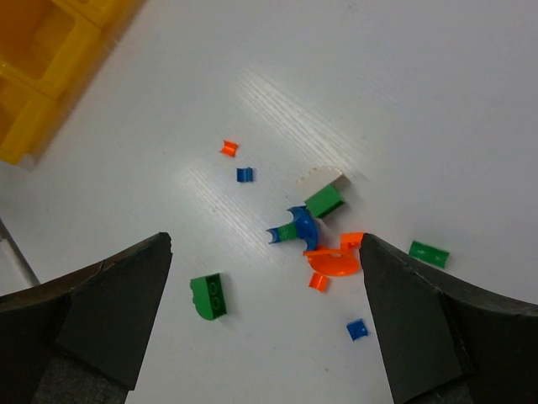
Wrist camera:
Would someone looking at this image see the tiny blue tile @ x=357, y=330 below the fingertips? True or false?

true

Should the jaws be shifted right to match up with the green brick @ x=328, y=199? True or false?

true

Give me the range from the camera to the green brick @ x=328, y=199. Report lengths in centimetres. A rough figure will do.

32 cm

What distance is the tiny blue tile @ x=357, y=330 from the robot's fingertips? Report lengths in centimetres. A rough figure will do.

22 cm

